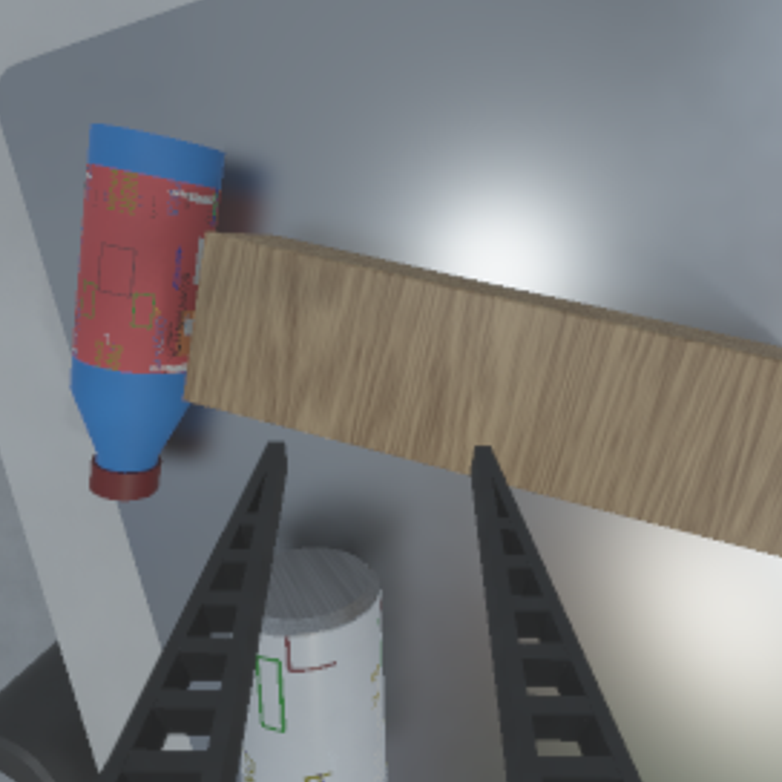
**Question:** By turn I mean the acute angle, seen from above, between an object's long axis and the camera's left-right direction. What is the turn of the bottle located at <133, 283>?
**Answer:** Approx. 79°

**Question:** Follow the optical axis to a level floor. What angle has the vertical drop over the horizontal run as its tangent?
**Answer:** Approx. 73°

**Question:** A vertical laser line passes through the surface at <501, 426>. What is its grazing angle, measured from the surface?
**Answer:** Approx. 90°

